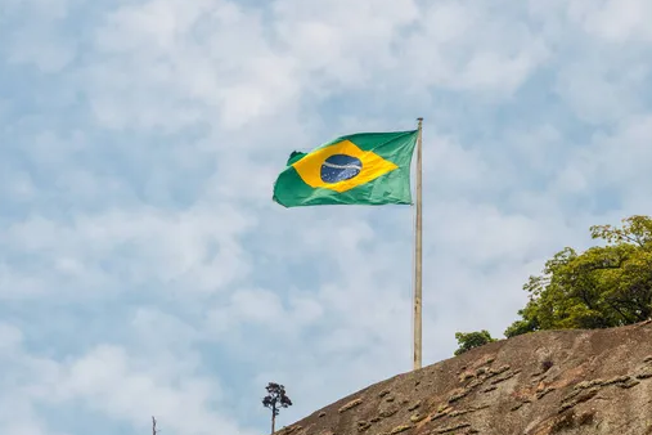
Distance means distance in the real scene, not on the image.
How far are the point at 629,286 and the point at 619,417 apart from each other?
26.9 metres

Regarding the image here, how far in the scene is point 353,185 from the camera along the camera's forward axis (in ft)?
147

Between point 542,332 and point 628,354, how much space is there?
5.46 meters

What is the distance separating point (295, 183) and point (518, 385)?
13166mm

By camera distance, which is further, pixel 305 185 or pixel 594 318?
pixel 594 318

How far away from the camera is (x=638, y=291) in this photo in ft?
196

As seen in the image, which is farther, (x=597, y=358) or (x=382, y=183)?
(x=382, y=183)

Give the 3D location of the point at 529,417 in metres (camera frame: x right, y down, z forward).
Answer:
(7.01, 6.90, 36.26)

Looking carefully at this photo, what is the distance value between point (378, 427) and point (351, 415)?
225 cm

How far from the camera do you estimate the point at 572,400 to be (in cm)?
3558

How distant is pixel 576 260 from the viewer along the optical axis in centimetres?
6310

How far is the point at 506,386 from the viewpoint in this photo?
1532 inches

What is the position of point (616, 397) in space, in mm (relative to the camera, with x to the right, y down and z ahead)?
(9604, 5927, 34684)

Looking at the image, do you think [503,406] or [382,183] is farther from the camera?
[382,183]

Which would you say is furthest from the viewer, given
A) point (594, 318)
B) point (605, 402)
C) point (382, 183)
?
point (594, 318)

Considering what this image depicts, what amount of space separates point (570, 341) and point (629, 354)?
11.2ft

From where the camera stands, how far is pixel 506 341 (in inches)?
1674

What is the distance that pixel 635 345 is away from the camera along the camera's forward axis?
3763cm

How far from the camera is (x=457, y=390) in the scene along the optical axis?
40.2m

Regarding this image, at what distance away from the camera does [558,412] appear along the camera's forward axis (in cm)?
3543

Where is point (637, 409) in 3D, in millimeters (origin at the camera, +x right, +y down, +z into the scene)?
(9923, 6130, 33461)

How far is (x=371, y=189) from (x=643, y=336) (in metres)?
13.0

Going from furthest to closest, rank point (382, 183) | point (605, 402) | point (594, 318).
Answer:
point (594, 318)
point (382, 183)
point (605, 402)
